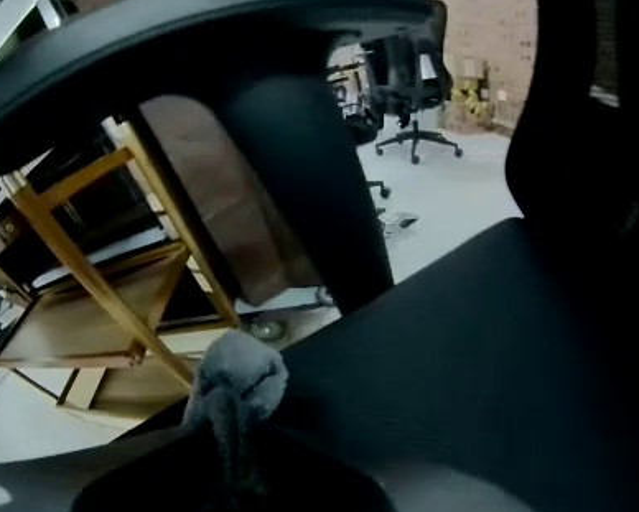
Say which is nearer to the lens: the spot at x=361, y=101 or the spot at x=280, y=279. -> The spot at x=280, y=279.
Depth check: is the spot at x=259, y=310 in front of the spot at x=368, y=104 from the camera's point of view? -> Yes.
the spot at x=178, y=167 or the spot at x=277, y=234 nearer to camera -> The spot at x=178, y=167.
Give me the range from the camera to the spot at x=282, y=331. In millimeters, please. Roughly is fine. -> Roughly 688 mm.
